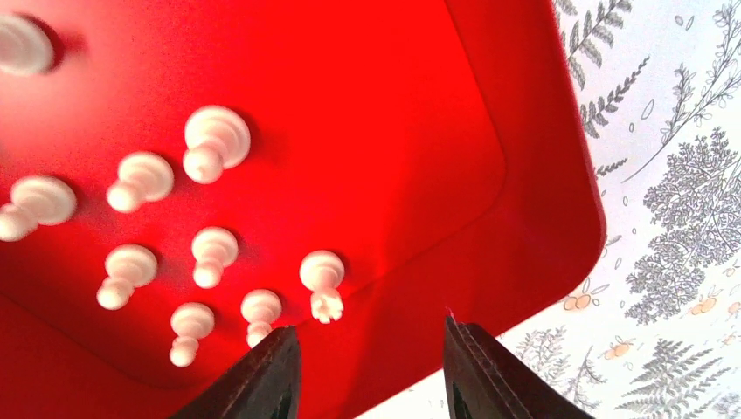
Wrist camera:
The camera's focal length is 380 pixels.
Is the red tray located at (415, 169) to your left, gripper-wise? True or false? false
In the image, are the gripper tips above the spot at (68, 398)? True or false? true
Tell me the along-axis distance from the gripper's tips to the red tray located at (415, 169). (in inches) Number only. 2.5
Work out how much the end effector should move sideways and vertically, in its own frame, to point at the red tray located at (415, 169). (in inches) right 0.5, up 1.0
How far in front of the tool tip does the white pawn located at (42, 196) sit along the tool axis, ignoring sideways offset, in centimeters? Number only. 3.0
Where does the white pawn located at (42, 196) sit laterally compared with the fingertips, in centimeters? left 10.4
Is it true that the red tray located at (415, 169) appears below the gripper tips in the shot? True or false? false
